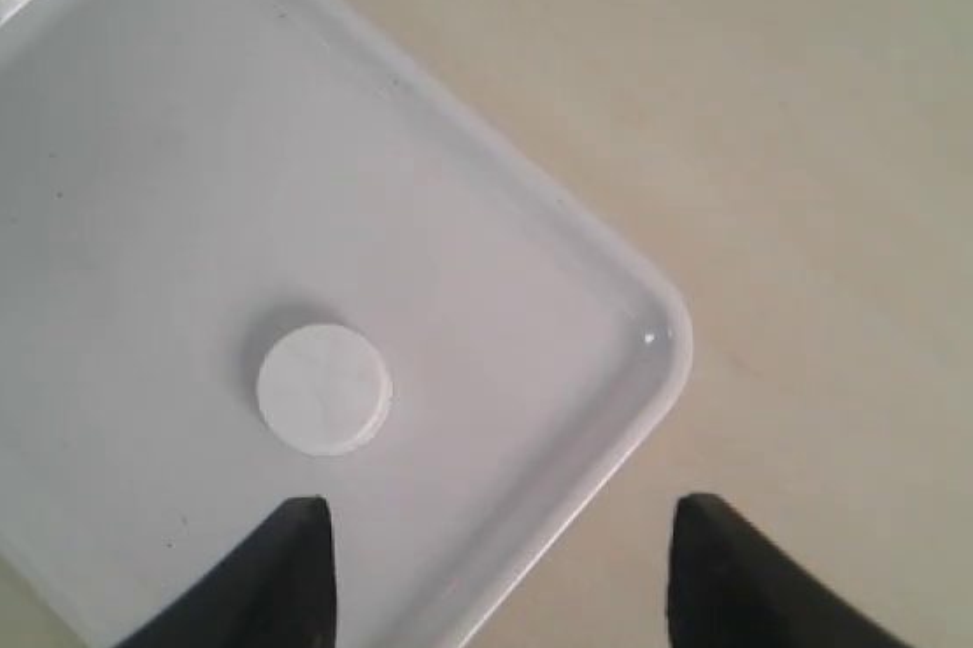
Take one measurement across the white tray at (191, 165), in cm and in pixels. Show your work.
Physical size ≈ 20.2 cm
Edge pixels: (11, 560), (428, 77)
Size in pixels = √((428 − 11)² + (560 − 77)²) = 638 px
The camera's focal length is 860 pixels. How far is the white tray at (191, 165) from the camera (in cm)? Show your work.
Depth = focal length × physical size / size in pixels = 860 × 20.2 / 638 = 27.2 cm
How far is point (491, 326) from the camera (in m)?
0.28
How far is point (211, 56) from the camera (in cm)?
30.1
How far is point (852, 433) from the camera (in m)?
0.28
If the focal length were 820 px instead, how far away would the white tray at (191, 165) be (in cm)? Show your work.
Depth = focal length × physical size / size in pixels = 820 × 20.2 / 638 = 26.0 cm
